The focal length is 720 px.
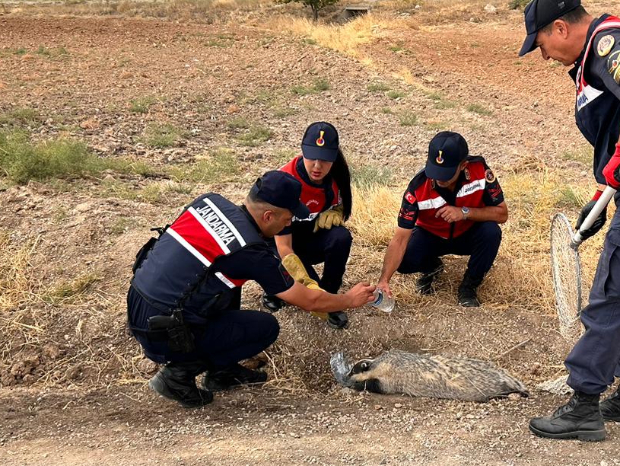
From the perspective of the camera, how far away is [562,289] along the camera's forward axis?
423 centimetres

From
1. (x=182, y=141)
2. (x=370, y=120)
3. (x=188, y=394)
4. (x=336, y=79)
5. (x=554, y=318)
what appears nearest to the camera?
(x=188, y=394)

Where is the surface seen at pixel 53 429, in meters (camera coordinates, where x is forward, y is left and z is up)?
(3.79, 1.30, -1.01)

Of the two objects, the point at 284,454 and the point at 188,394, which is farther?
the point at 188,394

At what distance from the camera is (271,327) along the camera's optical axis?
3.97m

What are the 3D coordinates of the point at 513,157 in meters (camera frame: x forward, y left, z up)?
(9.12, -2.64, 0.98)

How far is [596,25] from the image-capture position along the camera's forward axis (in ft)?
9.91

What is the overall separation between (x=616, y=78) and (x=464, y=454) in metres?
1.78

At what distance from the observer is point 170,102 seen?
1231 centimetres

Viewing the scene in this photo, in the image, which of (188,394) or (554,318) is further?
(554,318)

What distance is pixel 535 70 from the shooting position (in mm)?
16461

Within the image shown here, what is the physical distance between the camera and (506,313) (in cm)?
476

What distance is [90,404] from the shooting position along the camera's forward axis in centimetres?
407

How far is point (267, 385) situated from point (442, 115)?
8.53 meters

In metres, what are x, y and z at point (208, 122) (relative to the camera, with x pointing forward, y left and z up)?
(11.01, 1.50, 1.63)

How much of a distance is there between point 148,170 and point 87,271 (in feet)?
9.38

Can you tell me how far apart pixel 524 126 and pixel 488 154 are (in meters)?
2.44

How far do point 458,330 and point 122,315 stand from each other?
7.18ft

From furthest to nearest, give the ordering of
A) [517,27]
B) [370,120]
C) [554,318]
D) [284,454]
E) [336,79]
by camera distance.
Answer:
[517,27]
[336,79]
[370,120]
[554,318]
[284,454]

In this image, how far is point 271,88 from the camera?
1403cm

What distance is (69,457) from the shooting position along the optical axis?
3.45 m

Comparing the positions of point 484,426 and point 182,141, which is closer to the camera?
point 484,426

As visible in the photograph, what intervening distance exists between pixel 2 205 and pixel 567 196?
16.8 feet
